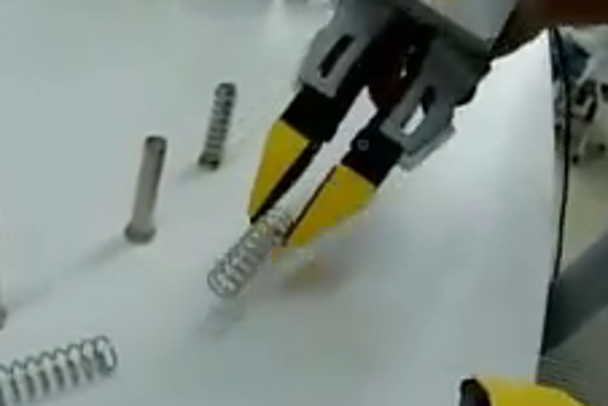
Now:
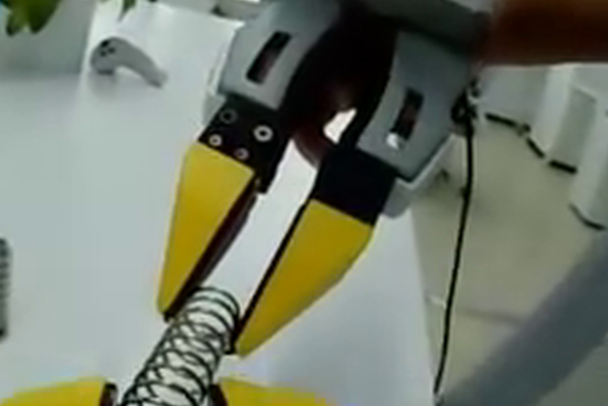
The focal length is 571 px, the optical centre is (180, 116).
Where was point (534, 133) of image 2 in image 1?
out of view
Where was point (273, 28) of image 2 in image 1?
moved
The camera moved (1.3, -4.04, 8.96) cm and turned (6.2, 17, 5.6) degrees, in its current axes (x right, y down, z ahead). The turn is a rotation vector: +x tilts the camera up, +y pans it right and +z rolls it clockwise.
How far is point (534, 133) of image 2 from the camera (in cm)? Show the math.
Same point in image 1: out of view, so can't triangulate
Depth ≈ 462.5 cm
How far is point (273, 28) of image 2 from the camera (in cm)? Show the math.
Same point in image 1: it moved, so can't triangulate
Depth ≈ 19.7 cm
